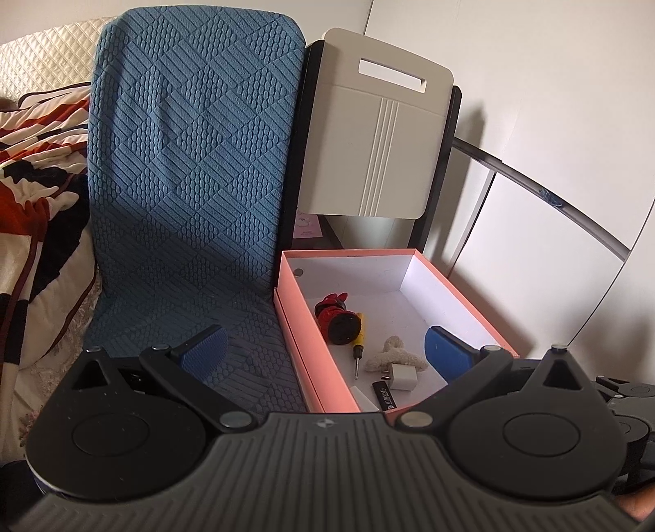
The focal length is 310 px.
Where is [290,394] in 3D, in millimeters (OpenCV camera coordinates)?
(-53, 210, 435)

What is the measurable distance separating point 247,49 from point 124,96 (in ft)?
0.706

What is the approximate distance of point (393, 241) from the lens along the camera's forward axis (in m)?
1.074

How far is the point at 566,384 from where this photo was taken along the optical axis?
69 millimetres

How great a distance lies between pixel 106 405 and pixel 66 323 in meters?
0.458

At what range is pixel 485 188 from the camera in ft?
2.107

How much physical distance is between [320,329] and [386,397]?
0.175 meters

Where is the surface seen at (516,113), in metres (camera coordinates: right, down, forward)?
(0.442, -0.331, 0.554)

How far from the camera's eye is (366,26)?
124.7 centimetres

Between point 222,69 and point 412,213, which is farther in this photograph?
point 412,213

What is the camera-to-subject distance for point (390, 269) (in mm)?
677

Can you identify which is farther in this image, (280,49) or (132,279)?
(132,279)

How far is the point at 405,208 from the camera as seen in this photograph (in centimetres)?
64.5

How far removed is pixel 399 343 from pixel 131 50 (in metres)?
0.681

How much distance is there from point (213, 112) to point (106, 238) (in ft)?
0.973

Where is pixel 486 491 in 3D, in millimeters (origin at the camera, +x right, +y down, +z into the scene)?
(29, 42, 37)

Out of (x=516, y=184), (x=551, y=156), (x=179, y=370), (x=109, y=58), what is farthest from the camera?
(x=516, y=184)

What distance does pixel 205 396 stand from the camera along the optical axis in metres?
0.068

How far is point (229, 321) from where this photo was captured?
1.762 ft

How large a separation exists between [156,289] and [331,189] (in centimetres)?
39.5

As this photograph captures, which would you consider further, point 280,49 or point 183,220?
point 183,220

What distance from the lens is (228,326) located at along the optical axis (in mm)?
525

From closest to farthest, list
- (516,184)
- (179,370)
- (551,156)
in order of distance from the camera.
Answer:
1. (179,370)
2. (551,156)
3. (516,184)
